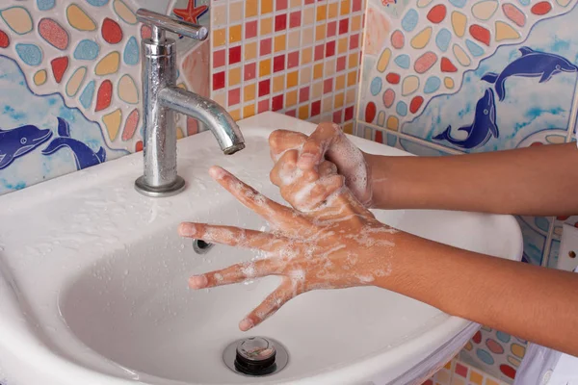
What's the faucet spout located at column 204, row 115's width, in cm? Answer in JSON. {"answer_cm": 2.2}
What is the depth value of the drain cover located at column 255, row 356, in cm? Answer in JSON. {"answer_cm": 108.3}
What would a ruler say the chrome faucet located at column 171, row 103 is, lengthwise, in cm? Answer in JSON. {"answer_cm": 17.0}
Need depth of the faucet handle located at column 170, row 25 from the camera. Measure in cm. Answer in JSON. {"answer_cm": 104.5}
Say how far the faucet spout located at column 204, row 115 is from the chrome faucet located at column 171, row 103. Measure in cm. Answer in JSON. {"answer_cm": 4.8}
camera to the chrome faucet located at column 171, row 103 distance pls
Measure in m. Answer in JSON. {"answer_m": 1.087}
